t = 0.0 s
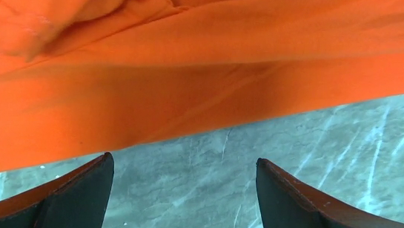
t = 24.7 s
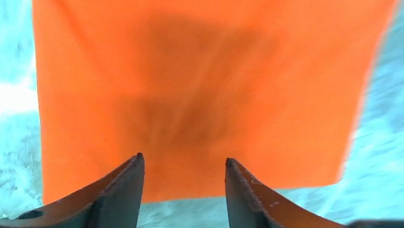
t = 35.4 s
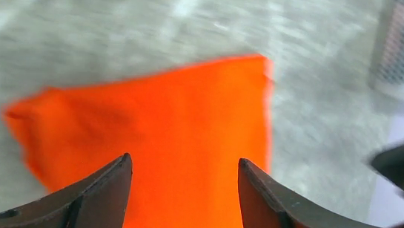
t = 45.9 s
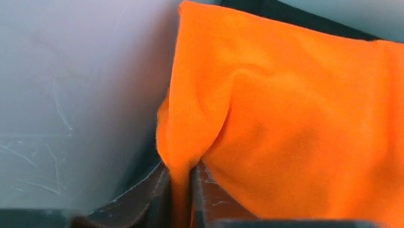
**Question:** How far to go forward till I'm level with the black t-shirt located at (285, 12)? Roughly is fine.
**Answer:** 10cm

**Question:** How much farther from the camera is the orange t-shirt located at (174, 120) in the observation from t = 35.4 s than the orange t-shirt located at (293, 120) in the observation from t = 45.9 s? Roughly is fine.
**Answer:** 10cm

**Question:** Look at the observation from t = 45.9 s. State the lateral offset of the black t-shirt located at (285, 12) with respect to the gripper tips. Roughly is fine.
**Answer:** right: 7cm

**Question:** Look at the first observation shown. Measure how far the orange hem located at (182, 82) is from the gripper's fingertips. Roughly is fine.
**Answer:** 5cm

